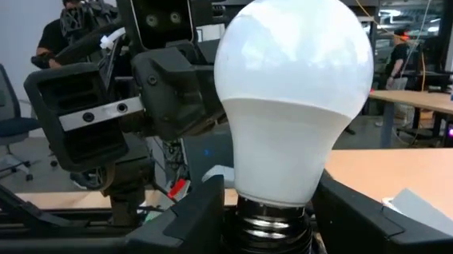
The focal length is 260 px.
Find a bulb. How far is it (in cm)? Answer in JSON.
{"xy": [293, 63], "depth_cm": 8.0}
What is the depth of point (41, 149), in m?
3.373
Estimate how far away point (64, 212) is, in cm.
48.9
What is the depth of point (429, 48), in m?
3.580
